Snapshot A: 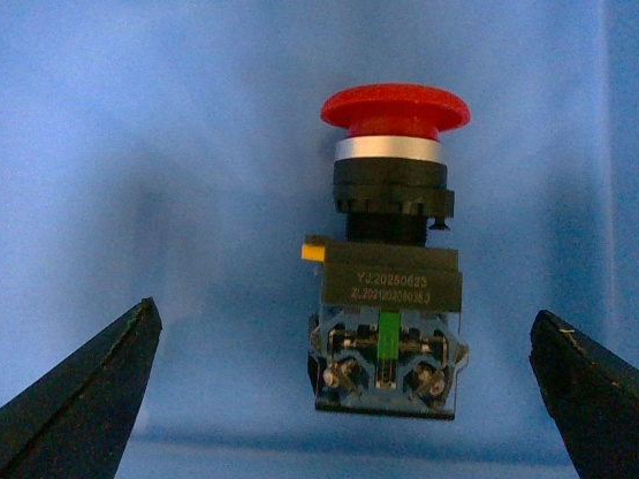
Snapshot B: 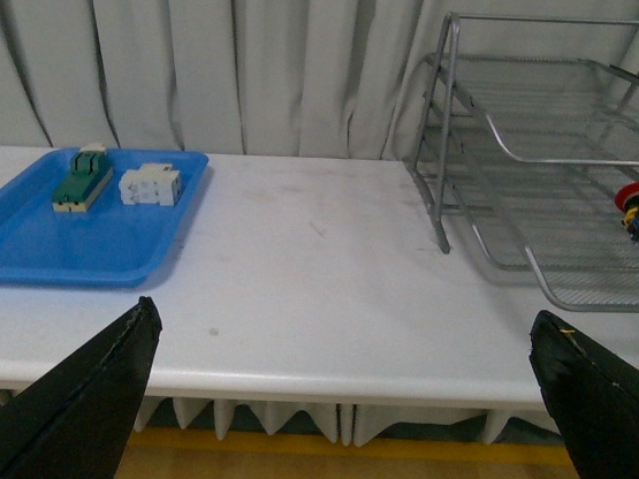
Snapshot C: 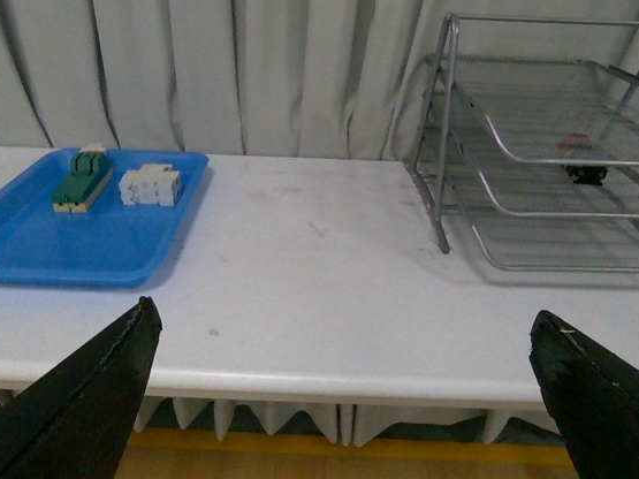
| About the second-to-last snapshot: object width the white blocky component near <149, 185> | 8.6 cm |
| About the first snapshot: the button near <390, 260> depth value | 10.2 cm |
